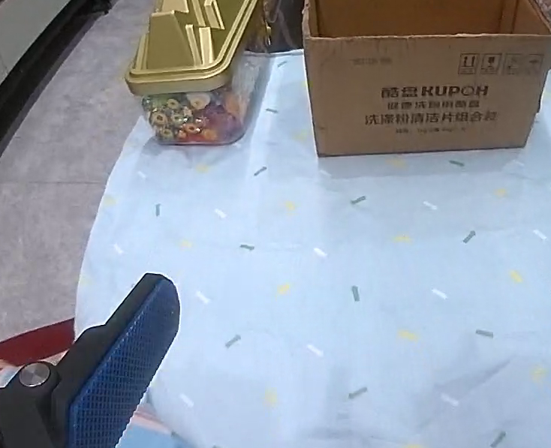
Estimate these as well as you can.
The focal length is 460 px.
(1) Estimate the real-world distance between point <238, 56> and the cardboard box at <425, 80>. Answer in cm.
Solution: Around 20.9 cm.
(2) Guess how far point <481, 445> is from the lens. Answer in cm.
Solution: Around 29.6 cm.
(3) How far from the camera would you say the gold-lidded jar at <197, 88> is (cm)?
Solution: Around 45.8 cm.
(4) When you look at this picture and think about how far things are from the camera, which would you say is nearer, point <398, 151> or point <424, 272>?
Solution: Point <424, 272>.
